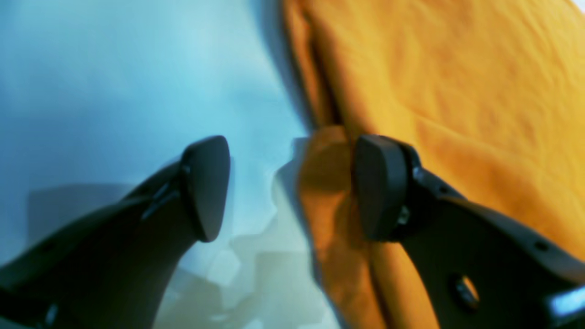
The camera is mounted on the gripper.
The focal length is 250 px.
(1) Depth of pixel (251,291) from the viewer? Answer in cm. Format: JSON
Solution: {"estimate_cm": 12.5}
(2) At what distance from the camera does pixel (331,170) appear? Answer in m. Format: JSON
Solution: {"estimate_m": 0.129}
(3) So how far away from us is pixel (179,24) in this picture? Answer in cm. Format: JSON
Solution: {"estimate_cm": 12.8}
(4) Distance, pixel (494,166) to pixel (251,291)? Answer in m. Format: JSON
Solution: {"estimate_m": 0.164}
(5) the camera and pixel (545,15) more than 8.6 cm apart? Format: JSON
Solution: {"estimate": true}
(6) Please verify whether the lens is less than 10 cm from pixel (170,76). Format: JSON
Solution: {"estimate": false}
